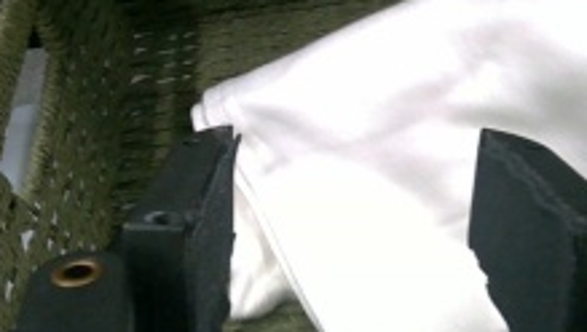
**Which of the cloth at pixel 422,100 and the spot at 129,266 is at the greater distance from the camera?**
the cloth at pixel 422,100

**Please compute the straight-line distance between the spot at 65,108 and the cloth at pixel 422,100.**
roughly 157mm

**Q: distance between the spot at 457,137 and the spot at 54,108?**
roughly 170mm

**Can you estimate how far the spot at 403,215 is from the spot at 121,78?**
roughly 187mm

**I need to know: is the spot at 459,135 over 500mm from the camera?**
no

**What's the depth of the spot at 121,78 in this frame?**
roughly 329mm

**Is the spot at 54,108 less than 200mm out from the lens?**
no

